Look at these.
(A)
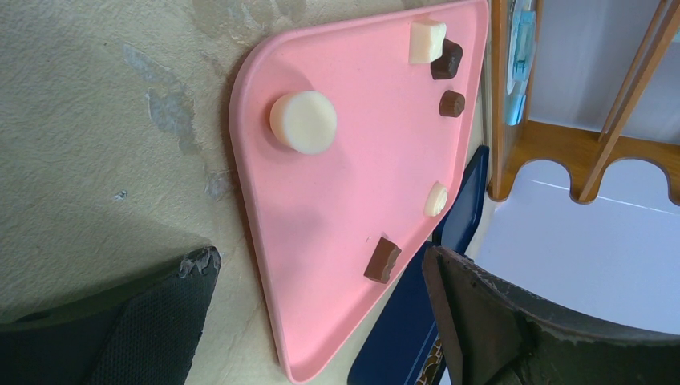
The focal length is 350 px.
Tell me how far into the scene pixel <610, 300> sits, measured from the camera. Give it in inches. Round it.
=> 29 in
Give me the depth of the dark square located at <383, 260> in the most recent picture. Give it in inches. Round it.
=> 11 in
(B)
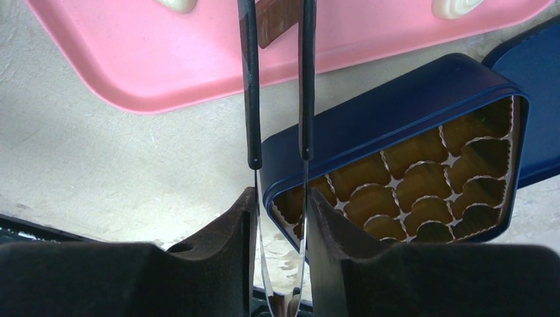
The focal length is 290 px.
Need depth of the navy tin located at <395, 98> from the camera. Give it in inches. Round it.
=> 8 in
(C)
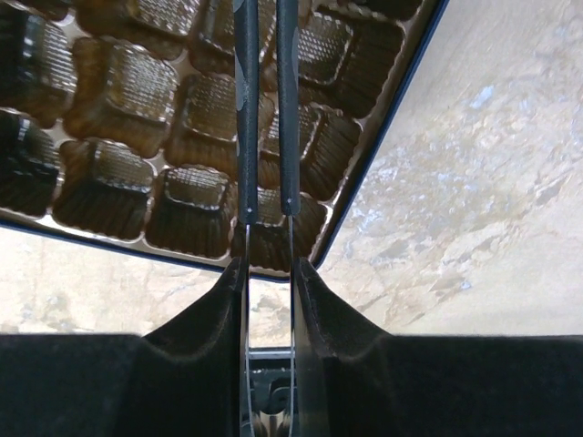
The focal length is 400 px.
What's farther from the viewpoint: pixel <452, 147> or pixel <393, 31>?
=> pixel <452, 147>
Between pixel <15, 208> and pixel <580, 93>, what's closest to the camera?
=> pixel <15, 208>
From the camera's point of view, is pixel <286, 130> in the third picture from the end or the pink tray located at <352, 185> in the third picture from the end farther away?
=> the pink tray located at <352, 185> in the third picture from the end
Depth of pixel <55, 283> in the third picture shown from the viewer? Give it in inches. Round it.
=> 10 in
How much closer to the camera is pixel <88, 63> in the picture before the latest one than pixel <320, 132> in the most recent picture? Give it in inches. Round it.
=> 2 in
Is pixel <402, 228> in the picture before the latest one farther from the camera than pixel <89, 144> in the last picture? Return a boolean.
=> true
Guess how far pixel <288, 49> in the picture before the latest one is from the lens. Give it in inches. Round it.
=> 7 in
